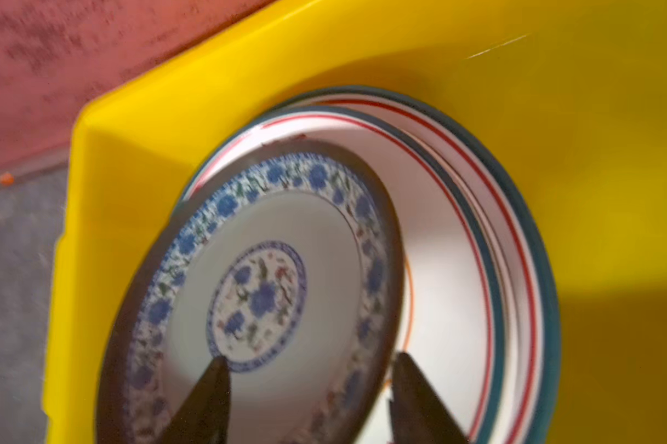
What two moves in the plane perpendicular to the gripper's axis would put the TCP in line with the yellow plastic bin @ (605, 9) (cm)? Go 15.9 cm right and 7.2 cm up.
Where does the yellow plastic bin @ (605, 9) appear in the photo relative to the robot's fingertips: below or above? The yellow plastic bin @ (605, 9) appears above the robot's fingertips in the photo.
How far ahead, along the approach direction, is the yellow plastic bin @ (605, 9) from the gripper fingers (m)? Around 0.150 m forward.
